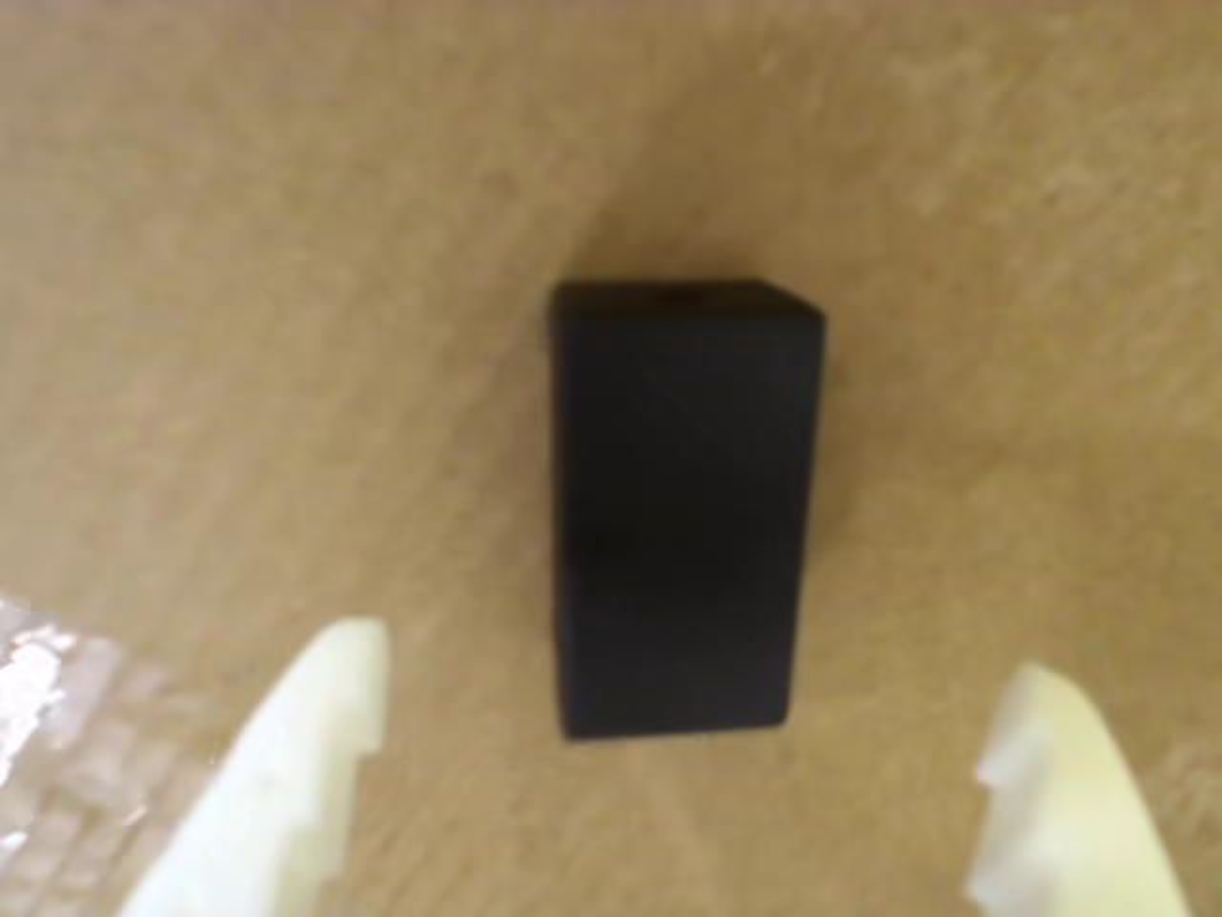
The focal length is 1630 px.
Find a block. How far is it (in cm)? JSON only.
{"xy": [686, 505], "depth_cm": 15.0}
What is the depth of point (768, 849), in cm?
18.9
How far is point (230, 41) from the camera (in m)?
0.142
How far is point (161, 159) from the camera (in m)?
0.145
